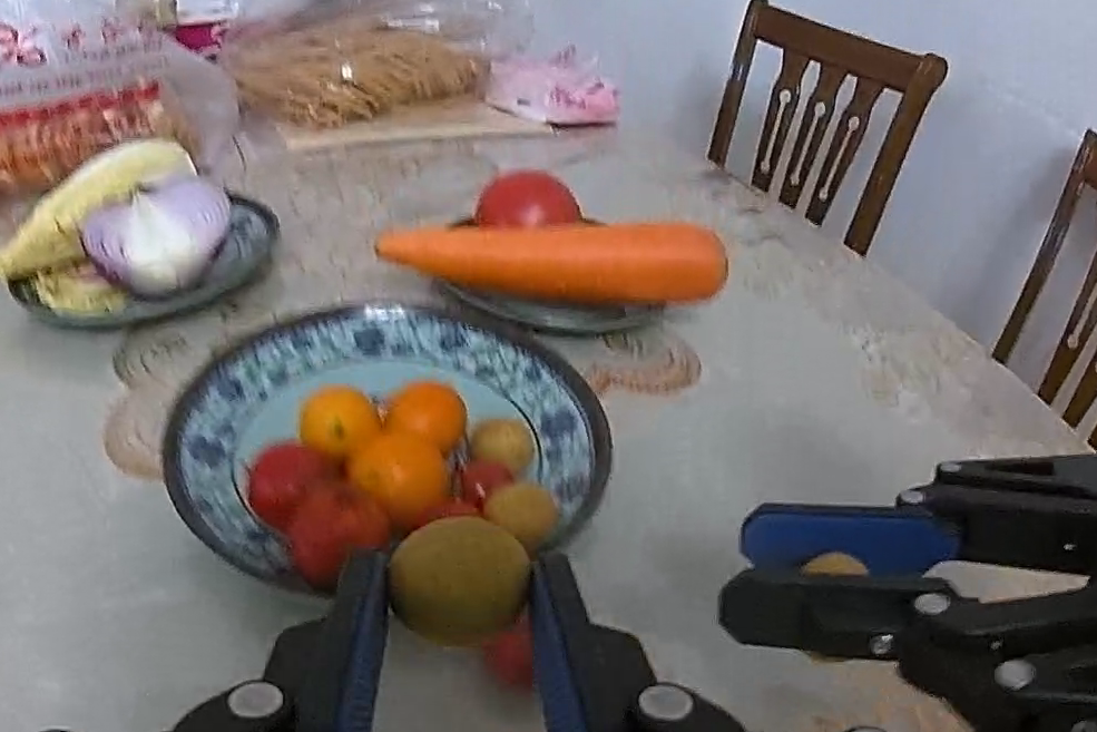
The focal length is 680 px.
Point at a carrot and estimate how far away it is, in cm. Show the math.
Position in the image: (568, 260)
Opposite edges: (408, 266), (726, 261)
Span in the image = sqrt((726 - 408)^2 + (266 - 261)^2) = 318 px
Physical span ≈ 16.9 cm
Distance = focal length * physical span / span in the image = 680 * 16.9 / 318 = 36.1 cm
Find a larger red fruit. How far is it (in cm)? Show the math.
Position in the image: (340, 521)
Opposite edges: (293, 561), (372, 498)
Span in the image = sqrt((372 - 293)^2 + (561 - 498)^2) = 101 px
Physical span ≈ 3.1 cm
Distance = focal length * physical span / span in the image = 680 * 3.1 / 101 = 20.9 cm
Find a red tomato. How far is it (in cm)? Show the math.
Position in the image: (519, 199)
Opposite edges: (479, 198), (575, 198)
Span in the image = 575 - 479 = 96 px
Physical span ≈ 5.6 cm
Distance = focal length * physical span / span in the image = 680 * 5.6 / 96 = 39.7 cm
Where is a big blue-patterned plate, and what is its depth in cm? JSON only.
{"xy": [246, 396], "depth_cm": 29.0}
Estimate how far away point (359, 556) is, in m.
0.12
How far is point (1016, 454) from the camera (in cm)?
30.1
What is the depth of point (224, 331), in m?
0.35
